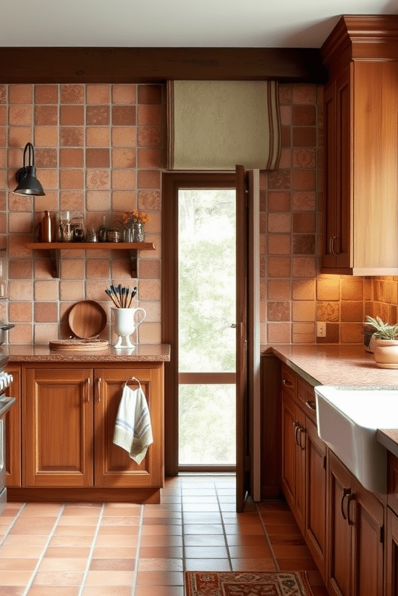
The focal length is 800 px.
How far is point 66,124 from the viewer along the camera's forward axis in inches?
197

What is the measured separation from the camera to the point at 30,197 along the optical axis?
16.5 ft

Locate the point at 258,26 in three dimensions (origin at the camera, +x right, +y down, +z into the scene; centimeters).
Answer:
(32, -148, 444)

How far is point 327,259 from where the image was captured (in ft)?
15.8

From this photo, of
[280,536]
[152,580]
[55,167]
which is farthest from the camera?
[55,167]

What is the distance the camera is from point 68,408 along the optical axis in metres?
4.57

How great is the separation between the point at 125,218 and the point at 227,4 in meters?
1.43

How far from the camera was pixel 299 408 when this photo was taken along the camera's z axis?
4.01m

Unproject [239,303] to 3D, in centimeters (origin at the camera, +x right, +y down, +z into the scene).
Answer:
(22, 3, 452)

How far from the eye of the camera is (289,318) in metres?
5.04

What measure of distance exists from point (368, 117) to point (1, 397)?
2431mm

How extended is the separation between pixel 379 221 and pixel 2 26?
7.48 feet

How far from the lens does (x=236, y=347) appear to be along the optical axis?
4514 millimetres

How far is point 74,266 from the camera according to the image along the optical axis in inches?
199

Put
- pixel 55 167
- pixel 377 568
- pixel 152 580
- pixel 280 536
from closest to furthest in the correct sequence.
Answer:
1. pixel 377 568
2. pixel 152 580
3. pixel 280 536
4. pixel 55 167

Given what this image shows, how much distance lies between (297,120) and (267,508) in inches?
92.8

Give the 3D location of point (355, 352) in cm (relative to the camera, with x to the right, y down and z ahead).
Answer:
(90, 32, 469)

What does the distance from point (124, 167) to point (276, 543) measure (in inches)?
96.0

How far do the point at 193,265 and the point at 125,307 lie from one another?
577 millimetres

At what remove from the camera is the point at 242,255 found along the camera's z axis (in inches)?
179

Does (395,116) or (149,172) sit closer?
(395,116)

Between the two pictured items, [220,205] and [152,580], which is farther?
[220,205]

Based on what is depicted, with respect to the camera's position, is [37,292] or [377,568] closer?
[377,568]
